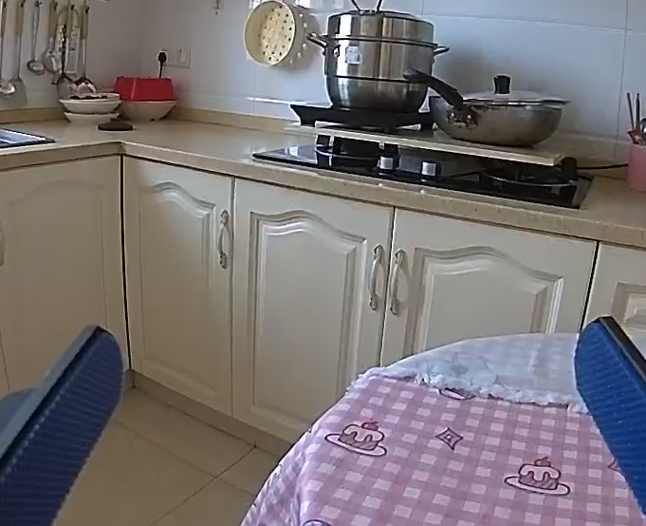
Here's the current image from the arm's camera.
The surface at [70, 43] sits 1.87 m from the camera.
The camera sees the surface at [333, 123] at a depth of 1.36 m.
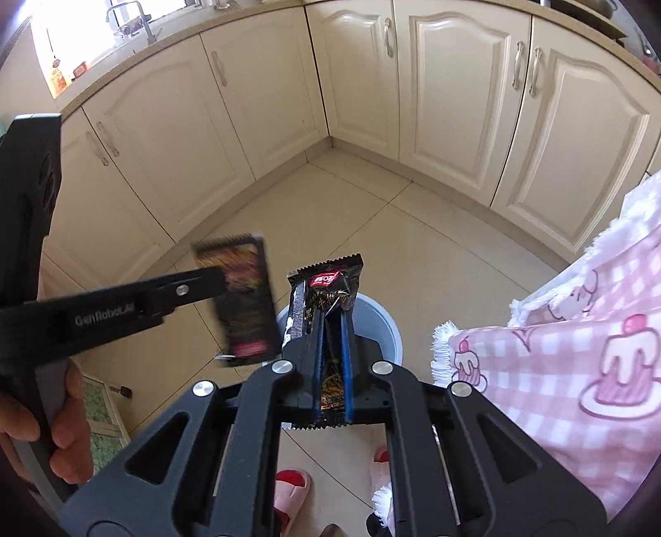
The surface at [331, 302] sits 0.13 m from the camera.
The camera sees the surface at [309, 249] at a depth of 0.88 m.
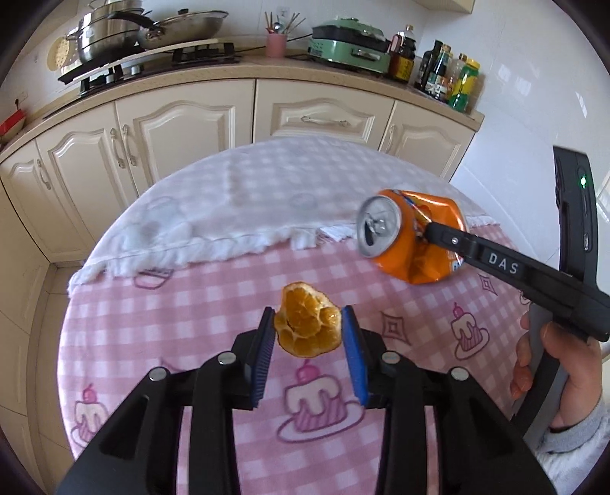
The surface at [242, 101] sits 0.50 m from the camera.
The camera sees the surface at [314, 398] at a depth of 0.12 m.
